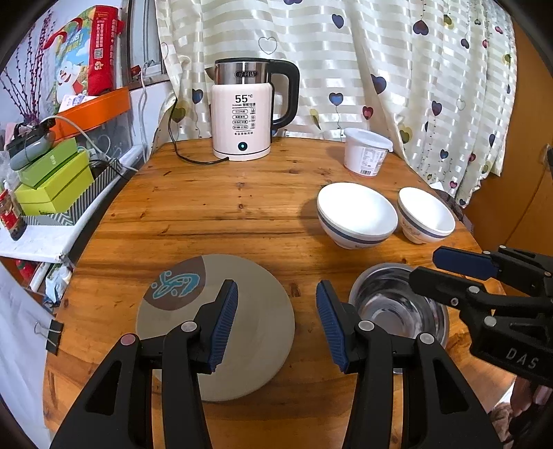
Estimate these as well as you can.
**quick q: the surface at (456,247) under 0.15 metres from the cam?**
no

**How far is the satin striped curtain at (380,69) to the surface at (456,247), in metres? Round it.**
0.51 metres

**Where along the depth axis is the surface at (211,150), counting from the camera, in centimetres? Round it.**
51 centimetres

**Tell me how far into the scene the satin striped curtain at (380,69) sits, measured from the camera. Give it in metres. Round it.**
0.42 metres

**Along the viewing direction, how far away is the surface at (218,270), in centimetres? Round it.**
22 centimetres

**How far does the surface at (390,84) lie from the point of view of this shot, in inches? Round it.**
17 inches

